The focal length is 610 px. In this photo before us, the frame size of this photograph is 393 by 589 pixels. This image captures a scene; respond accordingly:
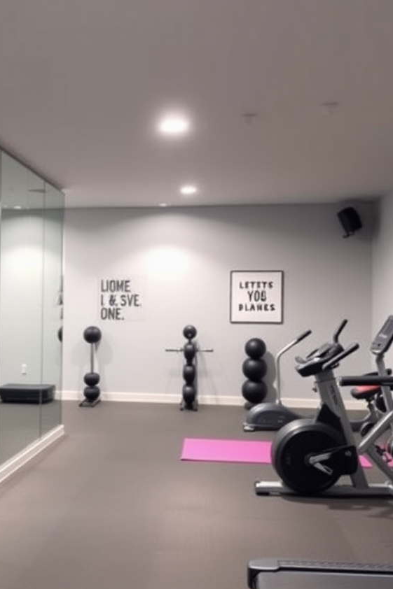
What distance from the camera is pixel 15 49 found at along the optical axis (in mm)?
2781

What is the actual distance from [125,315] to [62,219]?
1.84m

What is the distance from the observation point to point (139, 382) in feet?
26.2

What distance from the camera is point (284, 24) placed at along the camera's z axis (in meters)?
2.63

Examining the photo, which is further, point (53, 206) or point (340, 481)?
point (53, 206)

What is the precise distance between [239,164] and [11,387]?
2.70 metres

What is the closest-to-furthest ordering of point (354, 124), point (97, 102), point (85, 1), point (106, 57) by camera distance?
point (85, 1)
point (106, 57)
point (97, 102)
point (354, 124)

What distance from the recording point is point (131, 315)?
26.3 feet

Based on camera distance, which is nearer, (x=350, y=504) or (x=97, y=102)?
(x=97, y=102)

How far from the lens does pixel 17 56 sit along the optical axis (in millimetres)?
2858

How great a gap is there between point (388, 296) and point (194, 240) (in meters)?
2.46

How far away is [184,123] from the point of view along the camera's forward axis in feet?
13.3

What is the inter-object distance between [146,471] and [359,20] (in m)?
3.52

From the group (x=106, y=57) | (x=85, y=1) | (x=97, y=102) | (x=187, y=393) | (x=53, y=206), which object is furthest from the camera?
(x=187, y=393)

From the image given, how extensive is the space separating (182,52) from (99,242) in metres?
5.34

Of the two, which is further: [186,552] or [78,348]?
[78,348]

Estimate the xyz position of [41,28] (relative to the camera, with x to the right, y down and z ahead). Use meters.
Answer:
(-0.67, -1.16, 2.57)

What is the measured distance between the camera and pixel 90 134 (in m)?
4.26

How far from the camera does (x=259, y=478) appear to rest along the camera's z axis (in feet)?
15.8

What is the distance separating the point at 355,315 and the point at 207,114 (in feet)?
15.3

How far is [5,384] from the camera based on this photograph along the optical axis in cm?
462

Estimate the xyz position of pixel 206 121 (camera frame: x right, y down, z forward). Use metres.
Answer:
(0.06, -1.14, 4.00)

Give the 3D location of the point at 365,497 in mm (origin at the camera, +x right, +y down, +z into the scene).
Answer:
(1141, 1388, 4336)
